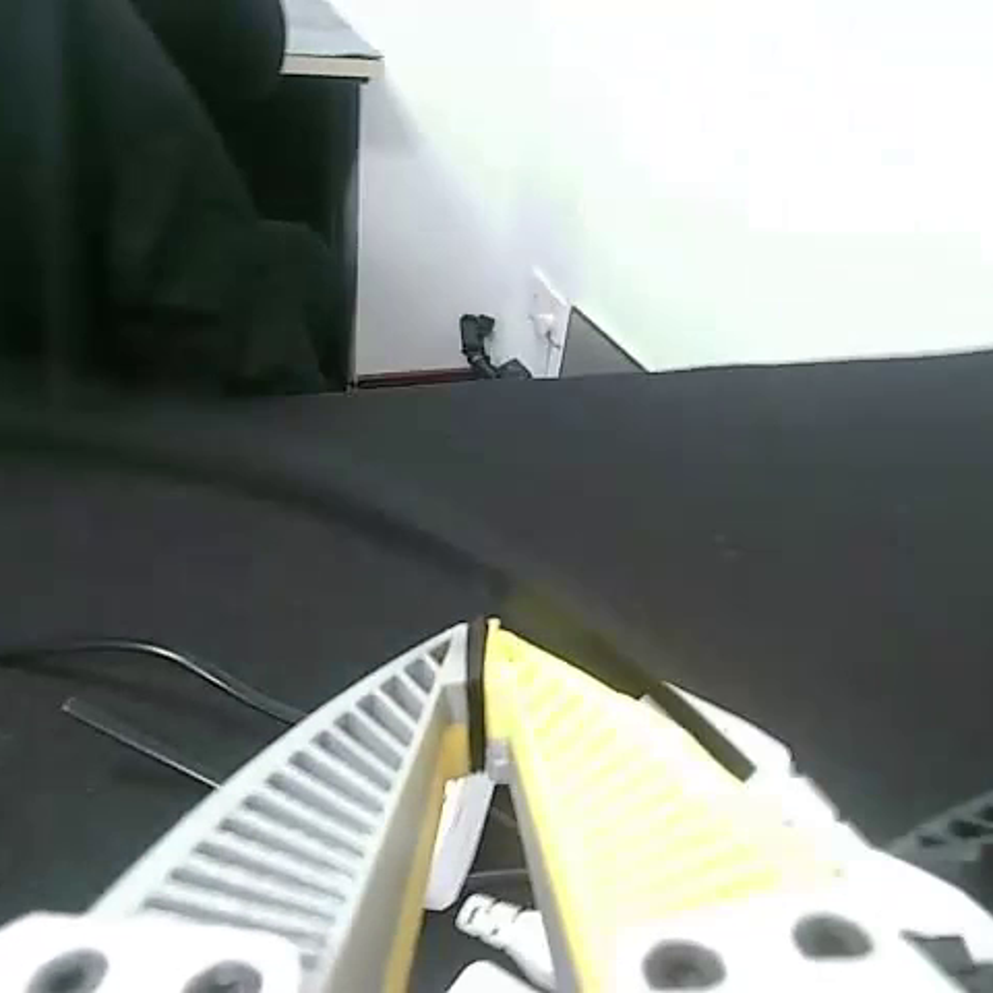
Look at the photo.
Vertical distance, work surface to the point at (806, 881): 0.17 meters
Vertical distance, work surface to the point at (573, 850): 0.17 meters
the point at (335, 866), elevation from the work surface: 0.16 meters
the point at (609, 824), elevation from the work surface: 0.17 meters
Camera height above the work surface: 0.24 meters
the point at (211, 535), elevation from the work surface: 0.00 meters
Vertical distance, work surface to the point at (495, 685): 0.16 meters
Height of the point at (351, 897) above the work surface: 0.17 meters
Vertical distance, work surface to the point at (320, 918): 0.17 meters
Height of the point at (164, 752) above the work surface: 0.00 meters
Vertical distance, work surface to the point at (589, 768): 0.17 meters
